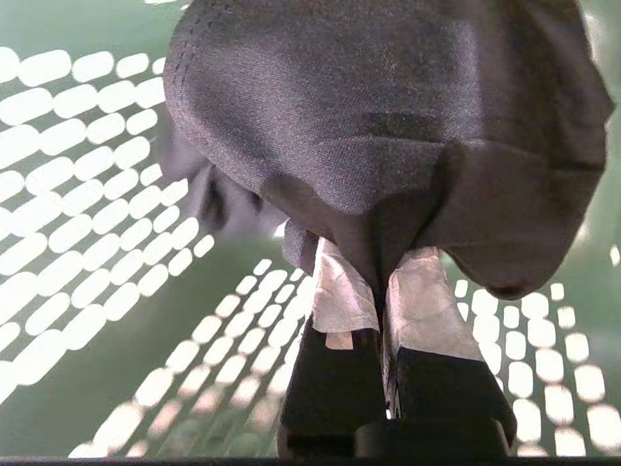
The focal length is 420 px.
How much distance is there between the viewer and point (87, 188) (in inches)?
11.17

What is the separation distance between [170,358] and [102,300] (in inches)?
2.37

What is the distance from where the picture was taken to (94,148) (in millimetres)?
283

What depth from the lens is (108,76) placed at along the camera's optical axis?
0.923 feet

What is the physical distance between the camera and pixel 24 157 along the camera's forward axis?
250 millimetres

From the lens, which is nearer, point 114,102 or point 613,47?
point 613,47

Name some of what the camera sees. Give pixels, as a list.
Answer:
- dark garment (387, 129)

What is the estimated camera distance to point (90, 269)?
289 mm

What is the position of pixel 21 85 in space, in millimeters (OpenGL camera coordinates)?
(-157, 80, -239)

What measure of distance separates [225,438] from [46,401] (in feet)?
0.344

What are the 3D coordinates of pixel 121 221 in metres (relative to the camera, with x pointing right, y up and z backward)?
(-0.132, 0.008, -0.305)

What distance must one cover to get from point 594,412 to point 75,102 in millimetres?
354

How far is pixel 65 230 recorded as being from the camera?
0.275 m

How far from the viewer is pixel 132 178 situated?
309 mm

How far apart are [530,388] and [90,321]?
28.7 cm

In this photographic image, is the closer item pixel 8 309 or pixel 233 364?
pixel 8 309

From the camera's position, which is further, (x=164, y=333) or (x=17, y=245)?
(x=164, y=333)

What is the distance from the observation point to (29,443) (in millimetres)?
236
